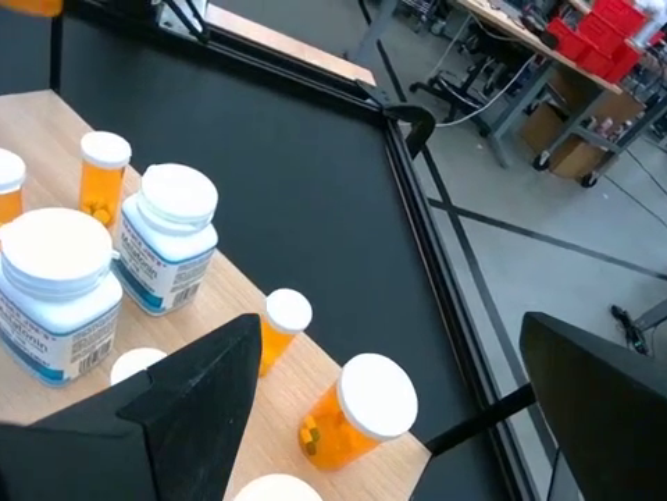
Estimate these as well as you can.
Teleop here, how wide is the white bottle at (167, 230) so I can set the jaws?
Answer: Roughly 5.3 centimeters.
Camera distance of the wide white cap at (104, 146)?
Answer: Roughly 26.1 centimeters.
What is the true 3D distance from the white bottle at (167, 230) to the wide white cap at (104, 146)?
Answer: Roughly 7.5 centimeters.
